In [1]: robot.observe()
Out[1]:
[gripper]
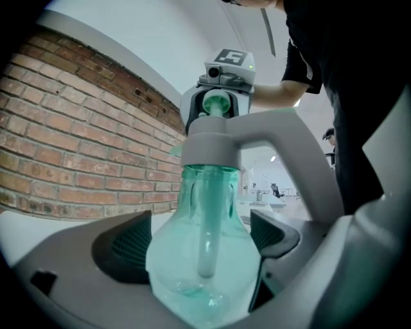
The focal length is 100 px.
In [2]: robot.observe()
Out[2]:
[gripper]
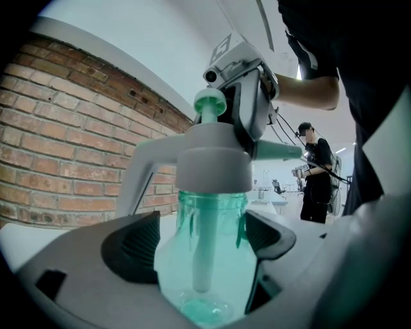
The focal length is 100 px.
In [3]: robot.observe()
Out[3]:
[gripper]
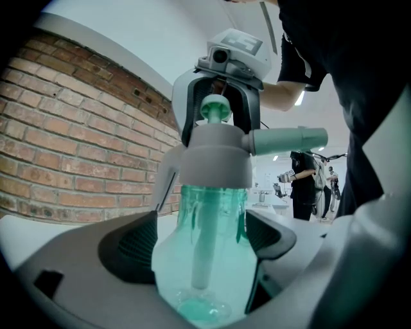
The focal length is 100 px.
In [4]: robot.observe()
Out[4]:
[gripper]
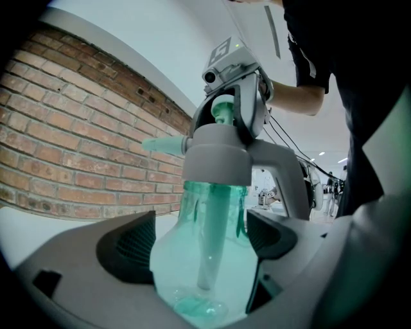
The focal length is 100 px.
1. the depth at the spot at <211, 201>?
The spot at <211, 201> sits about 7.1 cm away.
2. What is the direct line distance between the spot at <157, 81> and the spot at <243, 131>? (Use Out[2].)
It comes to 55.7 cm.
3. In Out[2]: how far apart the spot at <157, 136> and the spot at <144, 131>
8.4 cm or so.
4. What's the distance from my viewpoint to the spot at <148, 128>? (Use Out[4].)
It's about 44.4 cm away.
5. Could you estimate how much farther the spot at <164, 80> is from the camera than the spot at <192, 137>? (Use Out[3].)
It's 26.3 cm farther away.
